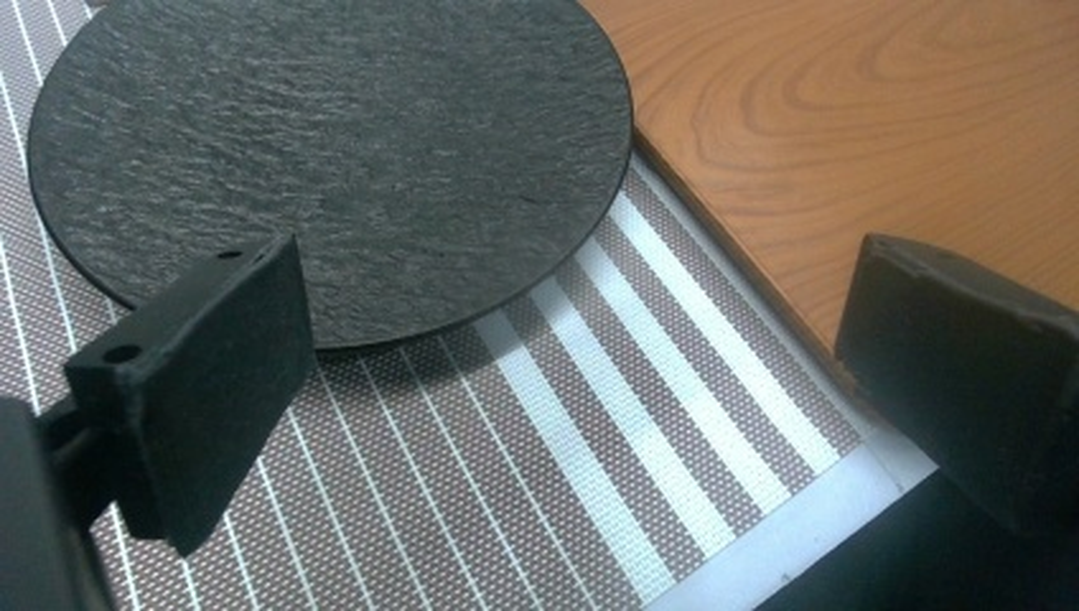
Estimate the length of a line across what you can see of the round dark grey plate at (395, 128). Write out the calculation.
Actual size ≈ 19.1 cm
Edges: (31, 174), (622, 174)
Size in pixels = 622 − 31 = 591 px
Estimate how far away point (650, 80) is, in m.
0.245
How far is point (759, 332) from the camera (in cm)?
19.4
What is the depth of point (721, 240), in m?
0.208
